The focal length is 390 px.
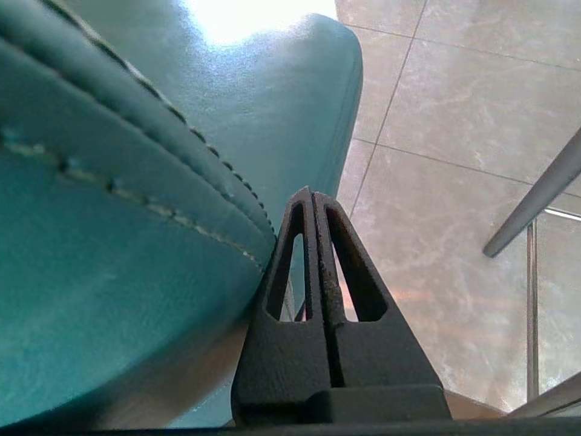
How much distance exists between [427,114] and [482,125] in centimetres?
16.2

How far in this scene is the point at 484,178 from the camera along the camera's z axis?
1.06m

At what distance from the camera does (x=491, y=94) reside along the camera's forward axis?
1.27m

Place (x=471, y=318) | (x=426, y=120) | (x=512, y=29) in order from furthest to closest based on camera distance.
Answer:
(x=512, y=29)
(x=426, y=120)
(x=471, y=318)

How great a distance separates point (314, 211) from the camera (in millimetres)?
118

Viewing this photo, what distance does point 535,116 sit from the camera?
47.83 inches

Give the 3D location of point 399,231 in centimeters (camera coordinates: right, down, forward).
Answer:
(26.5, 3.3, 95.5)

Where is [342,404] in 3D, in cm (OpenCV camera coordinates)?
(0.8, 2.9, 6.0)

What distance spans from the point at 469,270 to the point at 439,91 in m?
0.66

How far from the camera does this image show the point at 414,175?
3.489 ft

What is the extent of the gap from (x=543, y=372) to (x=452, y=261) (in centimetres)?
27.3

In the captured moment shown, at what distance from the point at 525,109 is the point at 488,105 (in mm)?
108

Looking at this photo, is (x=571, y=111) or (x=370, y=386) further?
(x=571, y=111)

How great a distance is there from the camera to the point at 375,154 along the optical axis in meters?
1.11

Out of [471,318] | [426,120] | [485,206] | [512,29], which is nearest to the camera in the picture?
[471,318]

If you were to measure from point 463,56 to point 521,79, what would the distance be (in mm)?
208

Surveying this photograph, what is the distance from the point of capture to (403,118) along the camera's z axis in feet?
3.94

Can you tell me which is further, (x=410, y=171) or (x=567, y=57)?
(x=567, y=57)

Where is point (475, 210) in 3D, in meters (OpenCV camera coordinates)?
(0.467, -0.019, 0.997)

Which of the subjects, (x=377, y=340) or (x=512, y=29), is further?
(x=512, y=29)

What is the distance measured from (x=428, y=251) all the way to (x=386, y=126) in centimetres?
43.7

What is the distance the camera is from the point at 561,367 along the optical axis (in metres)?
0.77

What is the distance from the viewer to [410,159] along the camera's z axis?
3.599 feet
